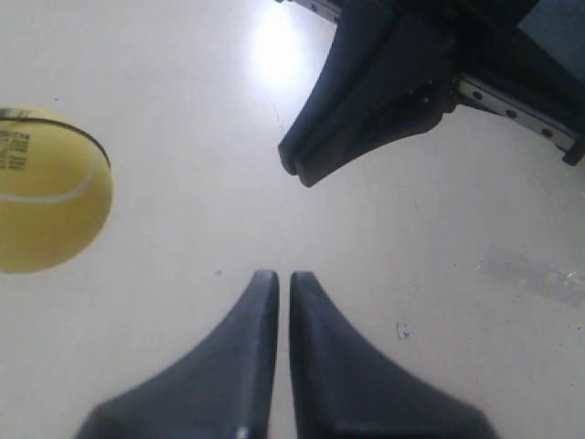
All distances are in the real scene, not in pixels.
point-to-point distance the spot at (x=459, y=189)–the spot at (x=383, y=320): 5.8 in
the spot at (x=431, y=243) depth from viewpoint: 13.2 in
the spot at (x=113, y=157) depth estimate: 15.5 in
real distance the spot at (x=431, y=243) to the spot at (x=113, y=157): 10.8 in
